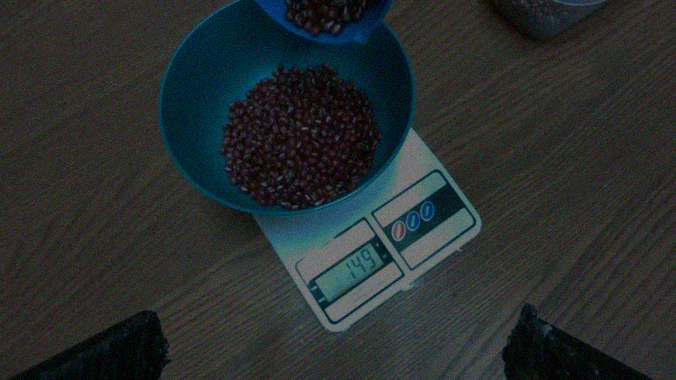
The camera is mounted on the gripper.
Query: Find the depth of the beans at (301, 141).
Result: Roughly 0.270 m.
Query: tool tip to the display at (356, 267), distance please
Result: About 0.194 m.
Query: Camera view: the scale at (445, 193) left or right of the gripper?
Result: That's right.
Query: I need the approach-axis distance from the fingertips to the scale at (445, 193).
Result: 0.203 m or so.
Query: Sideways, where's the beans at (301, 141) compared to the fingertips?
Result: I'd say 0.031 m to the left.
